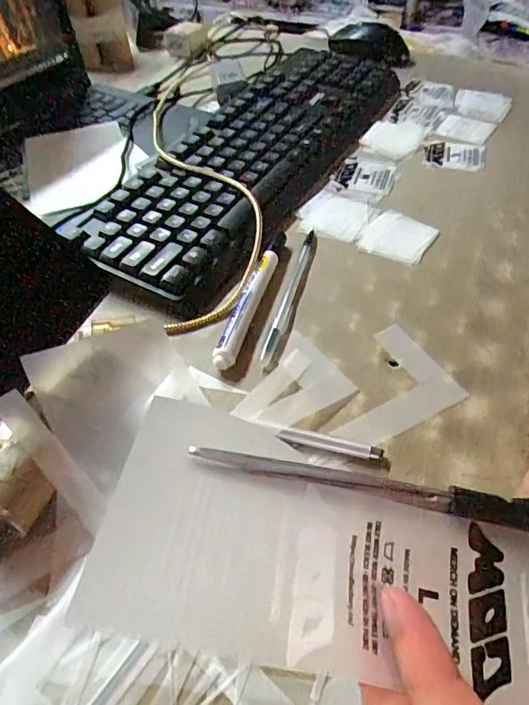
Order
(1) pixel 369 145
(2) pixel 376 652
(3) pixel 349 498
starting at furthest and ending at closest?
(1) pixel 369 145 → (3) pixel 349 498 → (2) pixel 376 652

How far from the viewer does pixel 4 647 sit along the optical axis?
0.21m

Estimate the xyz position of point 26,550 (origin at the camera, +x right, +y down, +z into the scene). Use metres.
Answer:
(-0.118, 0.098, 0.233)

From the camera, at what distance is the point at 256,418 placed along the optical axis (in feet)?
0.91

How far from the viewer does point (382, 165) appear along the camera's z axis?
47.3cm

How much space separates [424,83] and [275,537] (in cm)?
62.7

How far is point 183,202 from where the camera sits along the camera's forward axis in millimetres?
396

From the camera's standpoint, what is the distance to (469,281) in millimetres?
355

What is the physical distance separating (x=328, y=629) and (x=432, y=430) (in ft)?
0.56

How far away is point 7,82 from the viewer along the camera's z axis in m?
0.52

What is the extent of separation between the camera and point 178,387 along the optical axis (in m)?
0.28

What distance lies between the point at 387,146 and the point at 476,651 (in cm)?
48.5

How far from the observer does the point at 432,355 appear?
0.31 metres

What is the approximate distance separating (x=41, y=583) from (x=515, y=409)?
27.2 cm

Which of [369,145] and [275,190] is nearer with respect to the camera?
[275,190]

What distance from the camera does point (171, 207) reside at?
392 mm

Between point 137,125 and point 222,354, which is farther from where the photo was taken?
point 137,125

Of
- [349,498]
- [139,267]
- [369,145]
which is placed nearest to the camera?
[349,498]

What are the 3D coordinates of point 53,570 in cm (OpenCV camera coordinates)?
(-10.1, 10.5, 22.7)

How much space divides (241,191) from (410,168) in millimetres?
182

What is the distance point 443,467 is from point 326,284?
0.16 m

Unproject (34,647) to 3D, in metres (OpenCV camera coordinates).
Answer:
(-0.101, 0.129, 0.207)

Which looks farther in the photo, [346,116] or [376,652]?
[346,116]
